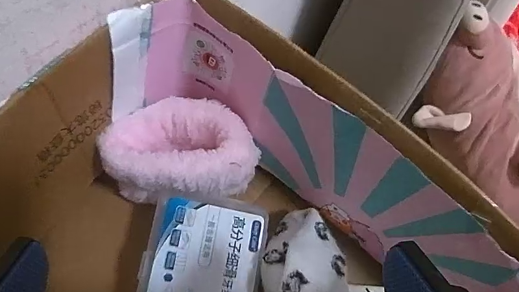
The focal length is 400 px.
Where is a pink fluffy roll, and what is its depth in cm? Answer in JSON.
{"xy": [193, 146], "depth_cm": 19.6}
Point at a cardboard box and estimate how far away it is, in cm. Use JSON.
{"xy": [92, 283], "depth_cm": 19.2}
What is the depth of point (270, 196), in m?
0.22
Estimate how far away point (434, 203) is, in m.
0.15
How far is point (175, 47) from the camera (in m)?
0.18
